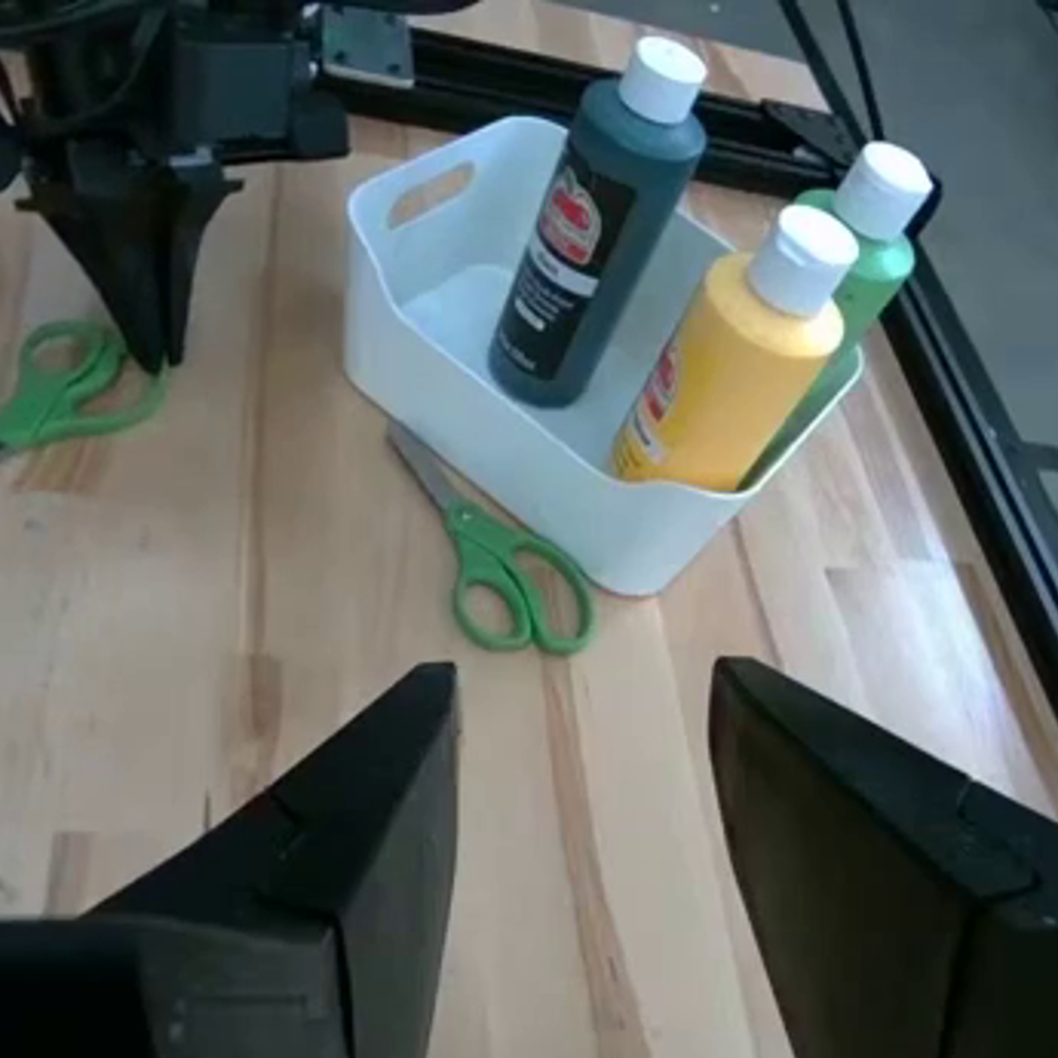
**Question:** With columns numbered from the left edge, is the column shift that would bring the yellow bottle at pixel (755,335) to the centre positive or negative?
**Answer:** negative

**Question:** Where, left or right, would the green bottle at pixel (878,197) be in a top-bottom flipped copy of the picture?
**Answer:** right

